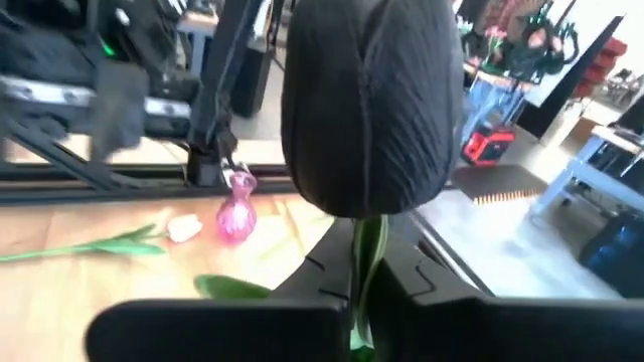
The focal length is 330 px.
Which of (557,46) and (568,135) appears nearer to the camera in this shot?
(557,46)

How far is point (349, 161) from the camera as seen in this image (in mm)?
76

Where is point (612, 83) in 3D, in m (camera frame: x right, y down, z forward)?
(3.345, -1.108, 3.727)

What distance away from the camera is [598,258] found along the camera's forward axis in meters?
2.334

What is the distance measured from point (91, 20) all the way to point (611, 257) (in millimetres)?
3076

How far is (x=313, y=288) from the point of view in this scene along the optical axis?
2.44 inches

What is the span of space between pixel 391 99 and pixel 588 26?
462.0 cm

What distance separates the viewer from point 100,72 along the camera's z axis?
195 mm

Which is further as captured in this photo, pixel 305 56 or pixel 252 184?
pixel 252 184

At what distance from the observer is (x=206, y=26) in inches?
61.15

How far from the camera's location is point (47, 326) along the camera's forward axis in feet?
1.123

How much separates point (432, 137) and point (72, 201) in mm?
563

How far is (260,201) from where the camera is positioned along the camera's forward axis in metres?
0.602

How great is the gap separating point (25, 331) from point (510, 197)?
333.0cm

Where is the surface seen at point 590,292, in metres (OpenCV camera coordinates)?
(1.786, 0.741, 2.152)

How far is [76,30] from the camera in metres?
0.197

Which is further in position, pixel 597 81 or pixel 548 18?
pixel 597 81

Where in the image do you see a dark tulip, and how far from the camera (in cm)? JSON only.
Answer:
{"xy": [367, 106], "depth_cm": 7.1}
